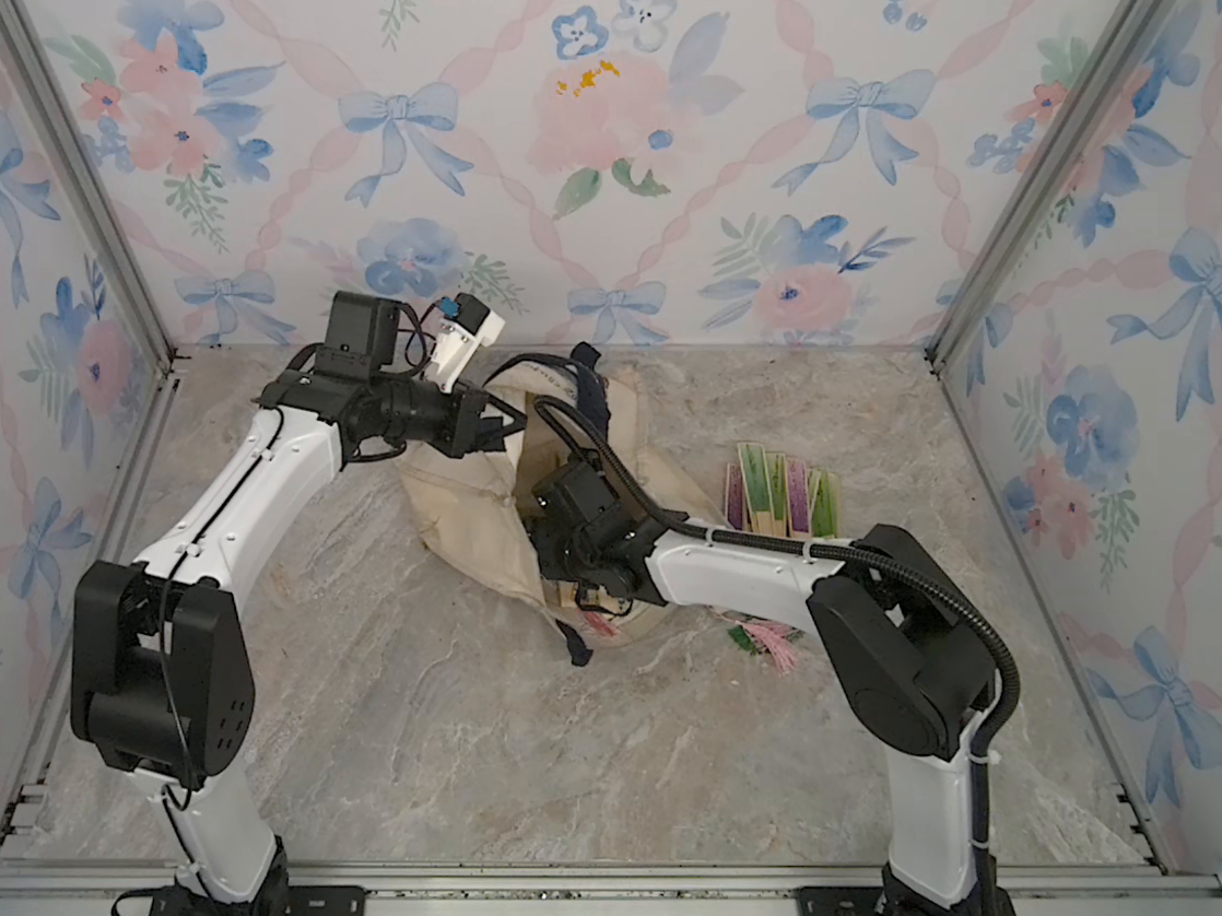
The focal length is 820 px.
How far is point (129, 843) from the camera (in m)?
0.808
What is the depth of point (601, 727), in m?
0.887
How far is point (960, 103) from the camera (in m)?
0.970
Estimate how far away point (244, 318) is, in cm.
123.4
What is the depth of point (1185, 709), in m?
0.825
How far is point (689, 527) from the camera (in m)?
0.695
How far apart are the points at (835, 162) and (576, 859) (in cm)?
87.0
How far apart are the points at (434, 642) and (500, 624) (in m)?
0.079
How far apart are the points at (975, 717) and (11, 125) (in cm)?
108.7
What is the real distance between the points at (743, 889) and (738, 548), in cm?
39.2
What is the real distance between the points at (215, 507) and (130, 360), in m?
0.770
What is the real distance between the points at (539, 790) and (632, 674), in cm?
16.6
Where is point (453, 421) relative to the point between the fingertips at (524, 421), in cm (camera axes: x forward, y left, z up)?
-8.3, 6.7, -0.2
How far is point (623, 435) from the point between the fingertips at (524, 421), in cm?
13.6
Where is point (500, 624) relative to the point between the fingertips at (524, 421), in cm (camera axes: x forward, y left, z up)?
12.9, 2.5, -23.6
